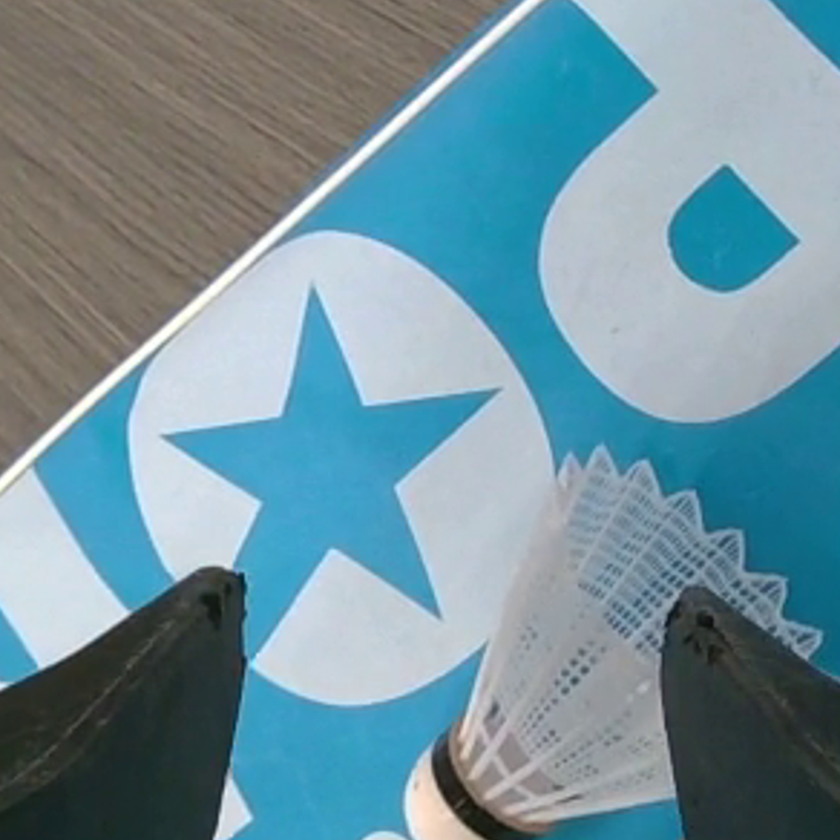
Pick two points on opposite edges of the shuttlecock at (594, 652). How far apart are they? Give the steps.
Physical size ≈ 8.0 cm
Opposite edges: (415, 836), (713, 532)
Size in the image = √((713 − 415)² + (836 − 532)²) = 426 px
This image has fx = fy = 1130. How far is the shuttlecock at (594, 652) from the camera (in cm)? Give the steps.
Distance from the camera = focal length × physical size / size in the image = 1130 × 8.0 / 426 = 21.2 cm
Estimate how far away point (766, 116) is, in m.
0.222
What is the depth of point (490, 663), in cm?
20.0
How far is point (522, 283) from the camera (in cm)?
23.5
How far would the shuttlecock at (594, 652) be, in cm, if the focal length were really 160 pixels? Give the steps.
Distance from the camera = focal length × physical size / size in the image = 160 × 8.0 / 426 = 3.0 cm
